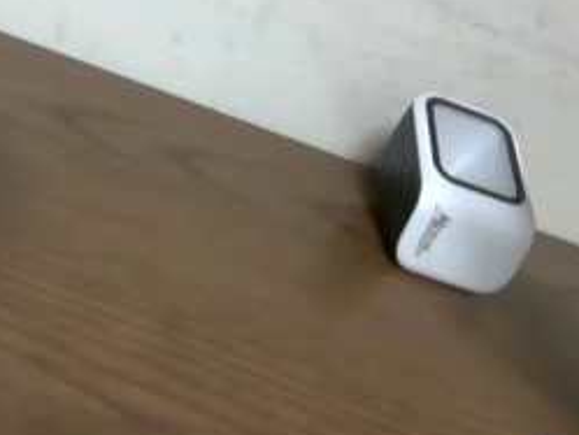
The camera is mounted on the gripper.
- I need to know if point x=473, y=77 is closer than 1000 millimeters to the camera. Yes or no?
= yes
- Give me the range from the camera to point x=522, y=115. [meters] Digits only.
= 0.642
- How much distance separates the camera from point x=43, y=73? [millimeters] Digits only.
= 535
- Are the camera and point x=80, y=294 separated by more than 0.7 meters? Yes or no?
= no
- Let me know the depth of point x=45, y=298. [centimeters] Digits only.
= 34.7
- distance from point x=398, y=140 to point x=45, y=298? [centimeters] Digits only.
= 32.0
